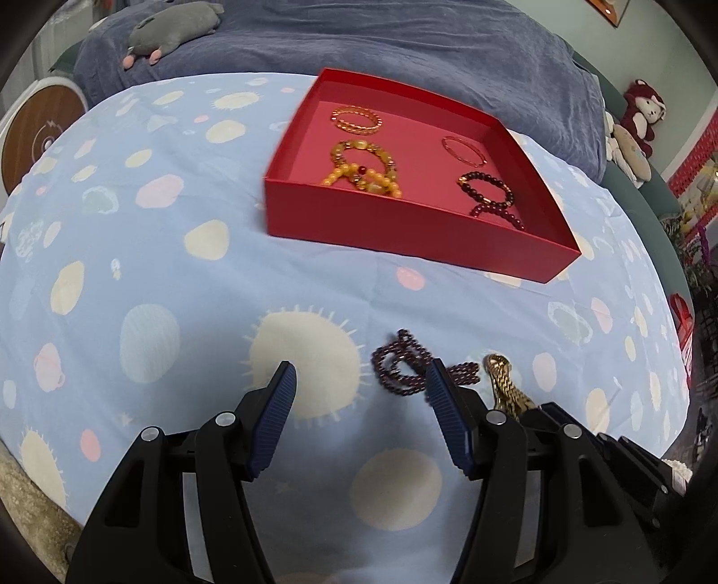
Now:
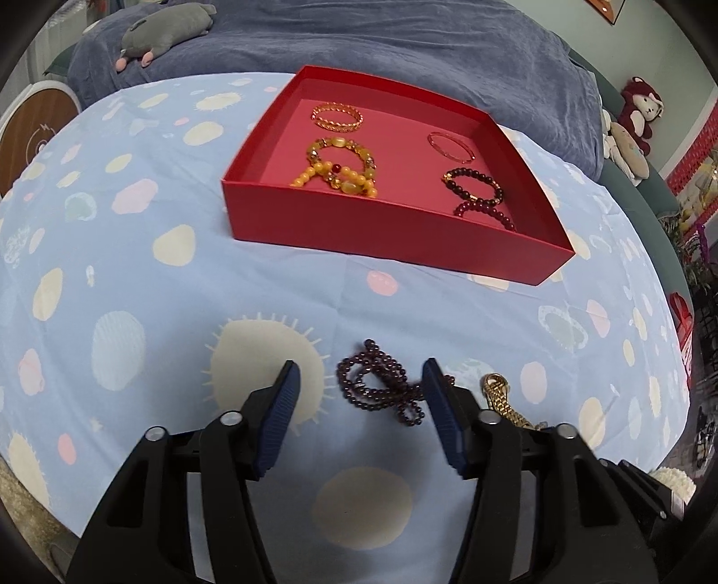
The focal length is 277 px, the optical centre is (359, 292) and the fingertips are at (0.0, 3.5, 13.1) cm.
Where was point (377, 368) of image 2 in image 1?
[408, 356]
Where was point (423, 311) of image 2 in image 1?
[447, 305]
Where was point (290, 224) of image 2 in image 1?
[325, 222]
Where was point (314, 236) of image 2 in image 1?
[344, 234]
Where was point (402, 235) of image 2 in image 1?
[429, 234]
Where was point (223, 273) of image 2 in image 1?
[259, 268]
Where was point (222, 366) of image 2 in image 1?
[261, 356]
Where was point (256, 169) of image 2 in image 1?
[287, 168]
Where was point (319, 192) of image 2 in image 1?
[350, 192]
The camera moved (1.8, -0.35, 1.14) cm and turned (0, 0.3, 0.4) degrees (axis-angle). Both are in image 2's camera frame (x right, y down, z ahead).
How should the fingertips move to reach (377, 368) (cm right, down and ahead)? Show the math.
Match in image 1: (408, 356)
Lens distortion: small
With the camera's turn undone = (408, 356) rotated by (0, -0.3, -0.4) degrees = (407, 356)
Shift in x = 407 − 377 = 30 px
Pixels from centre = 407 − 359 = 48 px
Depth = (focal length × move right − pixels from centre × move ahead) / shift = (277 × 1.8 − 48 × 1.14) / 30 = (498.6 − 54.72) / 30 = 443.88 / 30 = 14.8 cm
Right of the camera = (x − centre x) × depth / focal length = (377 − 359) × 14.8 / 277 = 1.0 cm
Down from the camera = (y − centre y) × depth / focal length = (368 − 292) × 14.8 / 277 = 4.1 cm
Offset = (right, down, depth) − fingertips = (1.0, 4.1, 14.8) − (0.0, 3.5, 13.1) = (1.0, 0.6, 1.7) cm
Between the fingers? maybe
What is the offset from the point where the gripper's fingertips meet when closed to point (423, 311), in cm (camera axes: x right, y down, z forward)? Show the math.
Match in image 1: (447, 305)
Lens distortion: too large to triangulate
Depth ≈ 16.4 cm
Right of the camera = (x − centre x) × depth / focal length = (423 − 359) × 16.4 / 277 = 3.8 cm
Down from the camera = (y − centre y) × depth / focal length = (311 − 292) × 16.4 / 277 = 1.1 cm
Offset = (right, down, depth) − fingertips = (3.8, 1.1, 16.4) − (0.0, 3.5, 13.1) = (3.8, -2.4, 3.3) cm
Between the fingers? no
